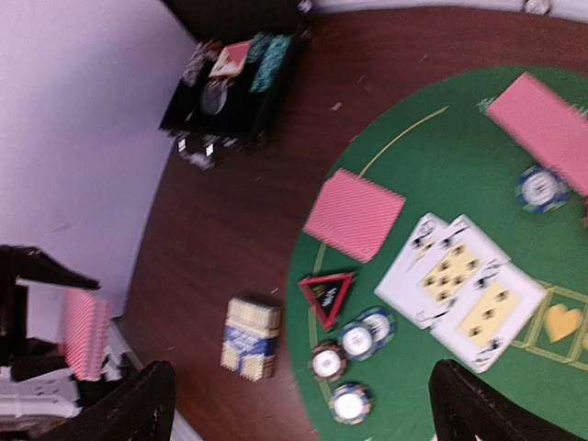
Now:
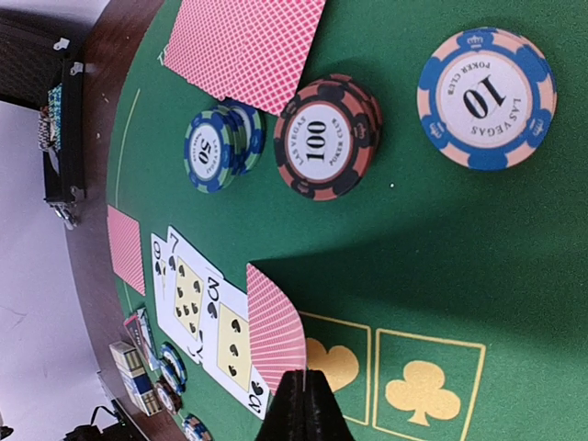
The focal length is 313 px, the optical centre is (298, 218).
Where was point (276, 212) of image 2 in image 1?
[563, 235]
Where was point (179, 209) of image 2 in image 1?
[478, 209]
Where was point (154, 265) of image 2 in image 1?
[412, 240]
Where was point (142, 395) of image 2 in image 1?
[266, 358]
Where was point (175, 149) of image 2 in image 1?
[488, 170]
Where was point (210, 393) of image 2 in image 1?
[420, 356]
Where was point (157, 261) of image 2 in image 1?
[420, 237]
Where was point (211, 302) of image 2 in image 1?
[482, 278]
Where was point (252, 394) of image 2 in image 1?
[485, 350]
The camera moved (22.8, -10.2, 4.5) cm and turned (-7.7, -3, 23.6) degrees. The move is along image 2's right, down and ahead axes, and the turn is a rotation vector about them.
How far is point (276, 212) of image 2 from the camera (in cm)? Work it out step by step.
In image 1: (563, 235)
Lens distortion: too large to triangulate
Estimated depth ≈ 13.7 cm
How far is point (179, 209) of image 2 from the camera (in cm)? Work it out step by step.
In image 1: (478, 209)
Lens distortion: too large to triangulate
Estimated depth ≈ 19.0 cm
